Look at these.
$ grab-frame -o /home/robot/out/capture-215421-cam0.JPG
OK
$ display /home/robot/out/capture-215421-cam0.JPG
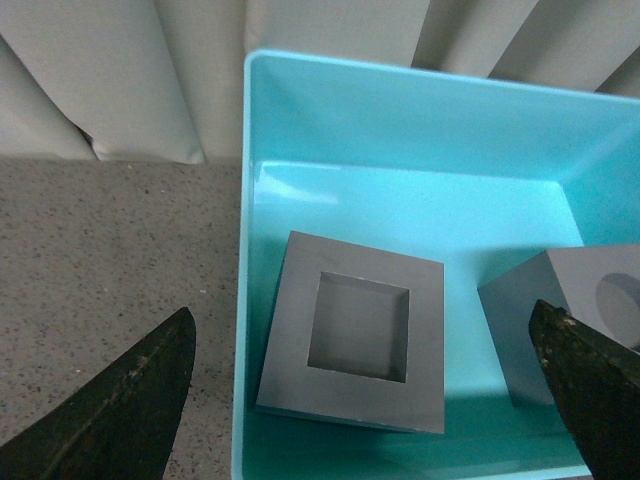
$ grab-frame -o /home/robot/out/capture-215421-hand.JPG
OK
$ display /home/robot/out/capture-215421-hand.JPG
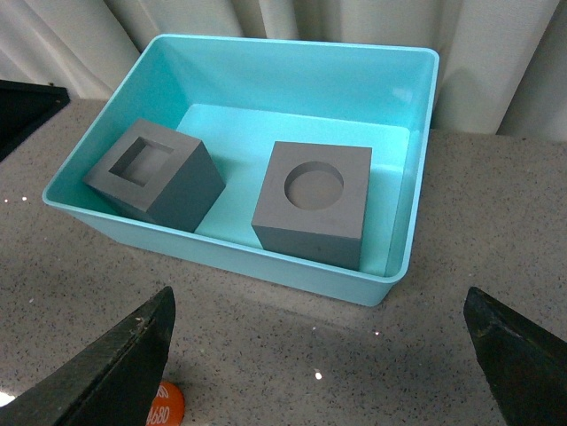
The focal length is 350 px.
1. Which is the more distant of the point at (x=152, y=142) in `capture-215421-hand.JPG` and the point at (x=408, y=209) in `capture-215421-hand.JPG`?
the point at (x=152, y=142) in `capture-215421-hand.JPG`
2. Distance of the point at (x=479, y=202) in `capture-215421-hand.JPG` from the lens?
approx. 35.8 centimeters
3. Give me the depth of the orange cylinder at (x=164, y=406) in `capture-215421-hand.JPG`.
approx. 27.8 centimeters
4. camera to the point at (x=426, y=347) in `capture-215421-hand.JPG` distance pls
approx. 29.9 centimeters
